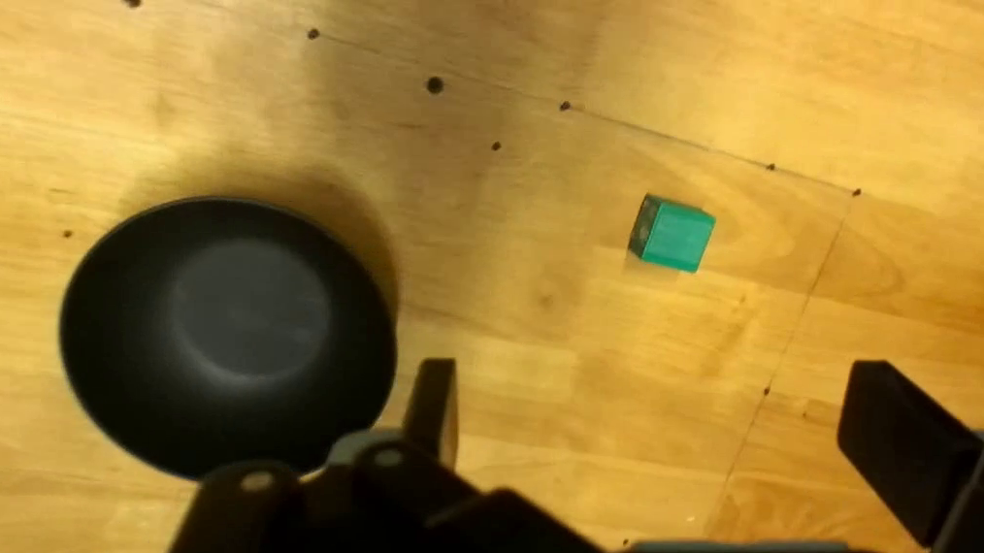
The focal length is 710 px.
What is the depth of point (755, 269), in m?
0.47
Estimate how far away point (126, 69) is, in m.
0.38
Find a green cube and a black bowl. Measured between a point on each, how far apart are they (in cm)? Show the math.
Green cube: at (680, 236), depth ≈ 43.8 cm
Black bowl: at (249, 315), depth ≈ 43.0 cm
Gap across the image ≈ 26.6 cm
Depth gap = 43.8 − 43.0 = 0.8 cm
Straight-line distance = √(gap across the image² + depth gap²) = √(26.6² + 0.8²) = 26.6 cm
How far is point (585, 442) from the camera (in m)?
0.50
